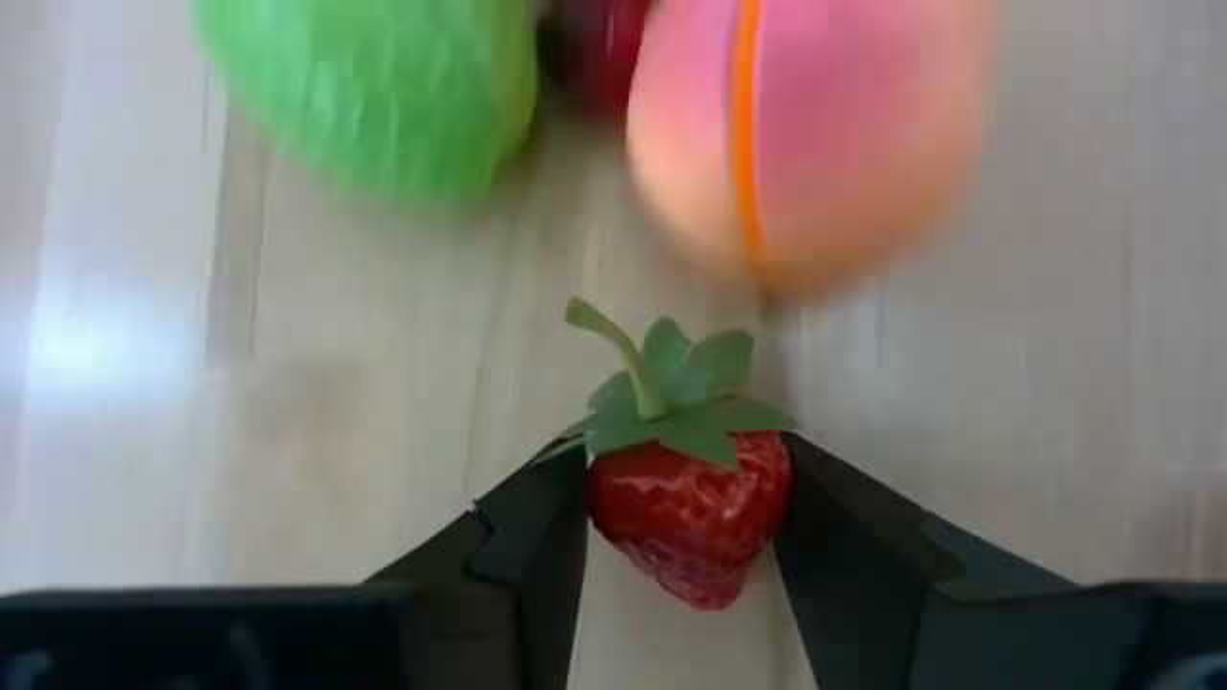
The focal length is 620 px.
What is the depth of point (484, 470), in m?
0.12
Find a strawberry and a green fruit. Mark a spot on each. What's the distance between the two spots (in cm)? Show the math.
Strawberry: pixel (687, 472), depth ~ 8.8 cm
Green fruit: pixel (386, 83), depth ~ 9.0 cm
Offset across the image ~ 7.1 cm
Depth offset = 9.0 - 8.8 = 0.2 cm
Total distance = sqrt(offset across the image**2 + depth offset**2) = sqrt(7.1**2 + 0.2**2) = 7.1 cm
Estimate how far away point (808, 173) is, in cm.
7.6
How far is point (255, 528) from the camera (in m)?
0.13
